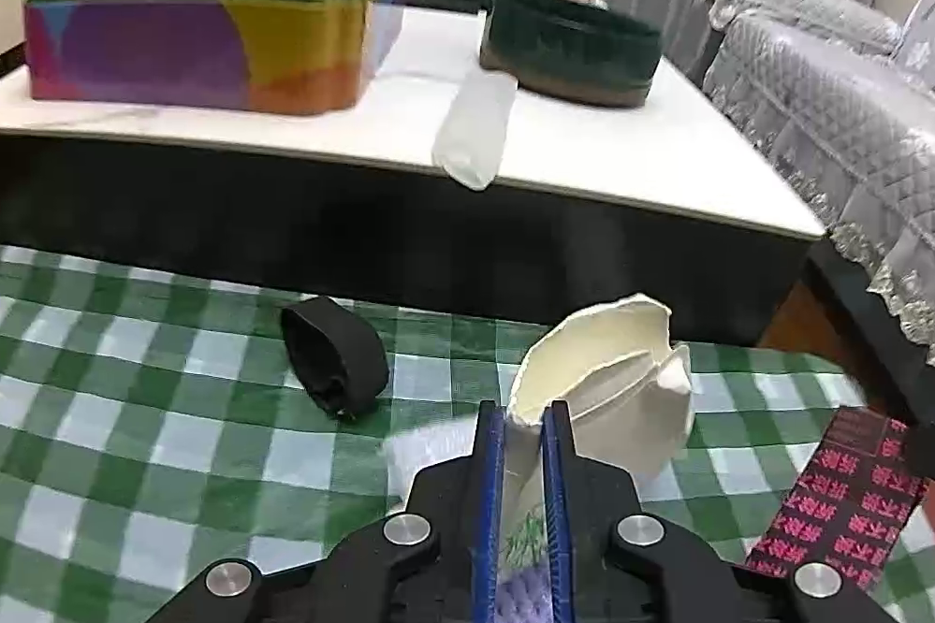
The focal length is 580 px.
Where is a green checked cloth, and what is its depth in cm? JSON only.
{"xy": [57, 460], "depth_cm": 19.8}
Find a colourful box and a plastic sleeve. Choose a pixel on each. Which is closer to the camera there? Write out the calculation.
Colourful box: at (199, 38), depth ≈ 26.3 cm
Plastic sleeve: at (475, 123), depth ≈ 32.0 cm
Compare the depths: 26.3 < 32.0
Answer: colourful box
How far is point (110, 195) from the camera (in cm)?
27.7
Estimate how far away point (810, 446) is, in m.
0.321
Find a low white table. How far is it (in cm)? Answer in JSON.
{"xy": [620, 170], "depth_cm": 33.2}
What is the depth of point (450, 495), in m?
0.088
